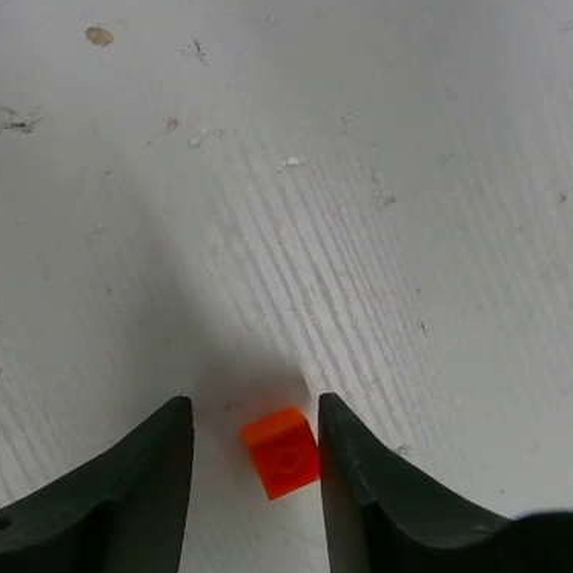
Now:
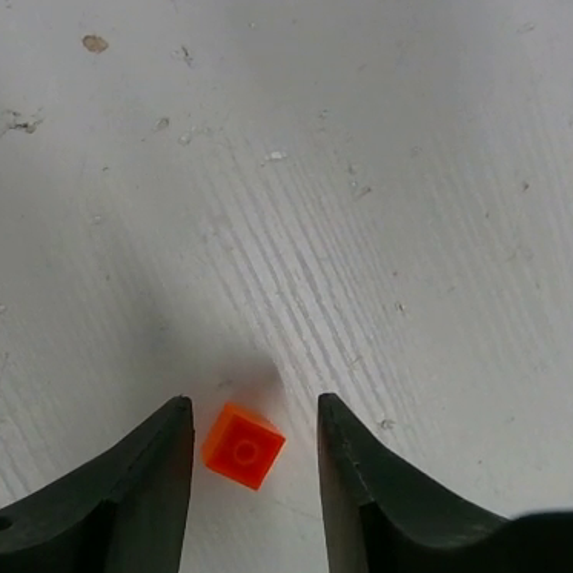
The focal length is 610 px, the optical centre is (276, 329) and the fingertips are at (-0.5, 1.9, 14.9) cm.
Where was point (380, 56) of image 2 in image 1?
[410, 54]
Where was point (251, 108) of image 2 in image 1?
[267, 109]
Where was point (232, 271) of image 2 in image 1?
[243, 285]
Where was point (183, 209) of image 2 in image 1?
[191, 218]
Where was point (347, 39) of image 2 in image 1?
[375, 35]
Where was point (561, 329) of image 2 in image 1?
out of view
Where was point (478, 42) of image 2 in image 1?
[518, 40]
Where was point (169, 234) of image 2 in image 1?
[176, 244]
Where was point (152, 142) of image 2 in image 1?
[160, 144]
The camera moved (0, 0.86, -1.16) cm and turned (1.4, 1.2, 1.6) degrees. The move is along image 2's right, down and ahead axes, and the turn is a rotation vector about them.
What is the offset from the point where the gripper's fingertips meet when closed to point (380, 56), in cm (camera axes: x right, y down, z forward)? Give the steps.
Same point in image 1: (410, 54)
Lens distortion: small
Without the rotation = (410, 54) rotated by (-1.4, -1.2, -1.6) degrees = (388, 69)
Shift in y = 69 − 56 = 13 px
Pixels from centre = 69 − 329 = -260 px
Depth = (focal length × move down − pixels from centre × move ahead) / shift = (610 × 0.86 − (-260) × (-1.16)) / 13 = (524.6 − 301.6) / 13 = 223 / 13 = 17.2 cm
Right of the camera = (x − centre x) × depth / focal length = (380 − 276) × 17.2 / 610 = 2.9 cm
Down from the camera = (y − centre y) × depth / focal length = (56 − 329) × 17.2 / 610 = -7.7 cm
From the fingertips = (right, down, depth) − fingertips = (2.9, -7.7, 17.2) − (-0.5, 1.9, 14.9) = (3.4, -9.6, 2.3) cm
Would closing now pinch that exact spot? no
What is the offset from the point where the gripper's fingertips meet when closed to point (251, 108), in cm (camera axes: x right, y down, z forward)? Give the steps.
Same point in image 1: (267, 109)
Lens distortion: small
Without the rotation = (267, 109) rotated by (-1.4, -1.2, -1.6) degrees = (248, 126)
Shift in y = 126 − 108 = 18 px
Pixels from centre = 126 − 329 = -203 px
Depth = (focal length × move down − pixels from centre × move ahead) / shift = (610 × 0.86 − (-203) × (-1.16)) / 18 = (524.6 − 235.48) / 18 = 289.12 / 18 = 16.1 cm
Right of the camera = (x − centre x) × depth / focal length = (251 − 276) × 16.1 / 610 = -0.7 cm
Down from the camera = (y − centre y) × depth / focal length = (108 − 329) × 16.1 / 610 = -5.8 cm
From the fingertips = (right, down, depth) − fingertips = (-0.7, -5.8, 16.1) − (-0.5, 1.9, 14.9) = (-0.2, -7.7, 1.2) cm
Would closing now pinch that exact spot? no
